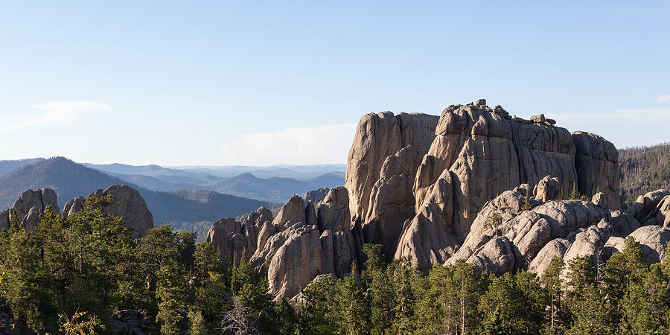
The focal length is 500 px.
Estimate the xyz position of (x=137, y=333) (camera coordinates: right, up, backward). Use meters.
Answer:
(-19.88, -16.66, -50.53)

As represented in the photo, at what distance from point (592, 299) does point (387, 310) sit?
2164 cm

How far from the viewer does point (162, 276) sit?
53.2 metres

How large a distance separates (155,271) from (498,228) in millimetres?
47741

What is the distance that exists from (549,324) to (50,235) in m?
50.9

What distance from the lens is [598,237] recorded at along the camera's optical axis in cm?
6134

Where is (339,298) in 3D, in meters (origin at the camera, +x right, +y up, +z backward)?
(0.50, -16.00, -61.19)

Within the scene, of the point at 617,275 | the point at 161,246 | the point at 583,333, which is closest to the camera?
the point at 583,333

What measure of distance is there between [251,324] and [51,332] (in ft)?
58.9

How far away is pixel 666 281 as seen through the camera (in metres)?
47.0

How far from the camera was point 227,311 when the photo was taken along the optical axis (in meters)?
53.7

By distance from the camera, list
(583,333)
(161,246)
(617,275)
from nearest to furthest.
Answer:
(583,333), (617,275), (161,246)

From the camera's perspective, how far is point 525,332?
4781 cm

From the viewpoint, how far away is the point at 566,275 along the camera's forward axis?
54.0 m

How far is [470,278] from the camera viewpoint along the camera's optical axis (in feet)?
166

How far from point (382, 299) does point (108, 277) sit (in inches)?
1176

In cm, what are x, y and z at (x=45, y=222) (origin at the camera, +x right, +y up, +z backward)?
(-3112, -597, -5406)

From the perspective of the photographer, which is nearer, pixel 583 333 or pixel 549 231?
pixel 583 333

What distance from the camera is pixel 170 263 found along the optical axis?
2178 inches

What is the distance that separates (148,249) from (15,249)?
23593 millimetres

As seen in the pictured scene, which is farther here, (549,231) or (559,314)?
(549,231)

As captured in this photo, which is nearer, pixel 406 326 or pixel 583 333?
pixel 583 333

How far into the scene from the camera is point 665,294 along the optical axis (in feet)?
149
